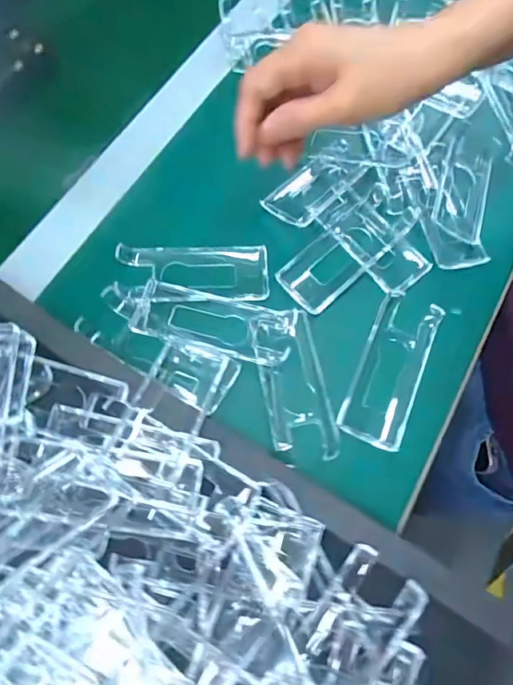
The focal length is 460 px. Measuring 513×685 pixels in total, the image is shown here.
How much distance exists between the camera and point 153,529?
262 millimetres

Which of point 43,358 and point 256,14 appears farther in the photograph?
point 256,14

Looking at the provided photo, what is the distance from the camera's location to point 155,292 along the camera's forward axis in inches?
13.16

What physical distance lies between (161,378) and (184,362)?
21mm

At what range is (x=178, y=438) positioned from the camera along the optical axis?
283 millimetres

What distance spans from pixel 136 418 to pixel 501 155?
0.370 metres

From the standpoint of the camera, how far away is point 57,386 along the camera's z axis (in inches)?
11.50

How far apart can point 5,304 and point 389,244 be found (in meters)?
0.279

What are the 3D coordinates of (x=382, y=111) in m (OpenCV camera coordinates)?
(0.071, -0.131, 0.263)

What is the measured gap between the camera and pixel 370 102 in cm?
26.0

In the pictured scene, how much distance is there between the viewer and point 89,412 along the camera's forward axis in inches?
11.41

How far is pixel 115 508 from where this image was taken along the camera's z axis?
0.862 ft

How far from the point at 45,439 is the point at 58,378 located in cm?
3.9

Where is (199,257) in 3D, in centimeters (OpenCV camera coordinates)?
(-4.4, -6.5, 35.4)

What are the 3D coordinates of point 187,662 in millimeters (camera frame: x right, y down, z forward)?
(-35, 164, 238)

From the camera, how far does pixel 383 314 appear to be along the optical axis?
0.344 m

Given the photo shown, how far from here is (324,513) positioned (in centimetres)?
28.0

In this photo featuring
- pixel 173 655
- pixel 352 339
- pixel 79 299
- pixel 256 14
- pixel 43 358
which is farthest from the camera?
pixel 256 14

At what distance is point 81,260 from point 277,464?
21.7cm

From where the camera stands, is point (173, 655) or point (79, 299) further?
point (79, 299)

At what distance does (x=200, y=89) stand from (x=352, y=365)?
277 millimetres

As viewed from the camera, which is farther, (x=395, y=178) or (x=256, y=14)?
(x=256, y=14)

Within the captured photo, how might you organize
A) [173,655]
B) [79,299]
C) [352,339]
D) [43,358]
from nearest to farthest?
[173,655] < [43,358] < [79,299] < [352,339]
